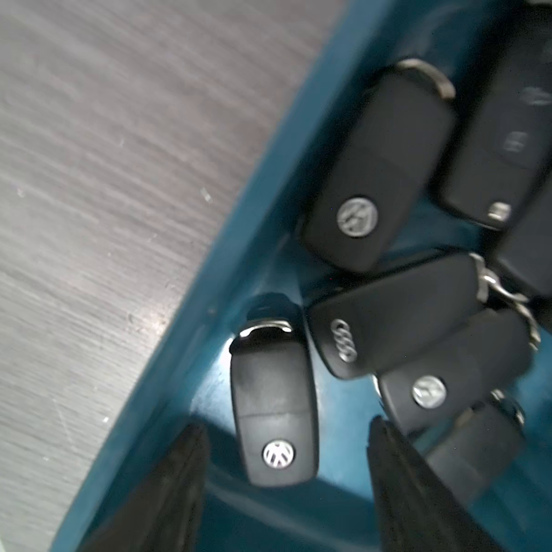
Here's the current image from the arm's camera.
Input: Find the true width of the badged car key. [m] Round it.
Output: The real-world width of the badged car key is close to 0.03 metres.
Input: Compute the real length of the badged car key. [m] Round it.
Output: Measured end to end, the badged car key is approximately 0.06 metres.
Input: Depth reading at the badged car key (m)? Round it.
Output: The badged car key has a depth from the camera of 0.12 metres.
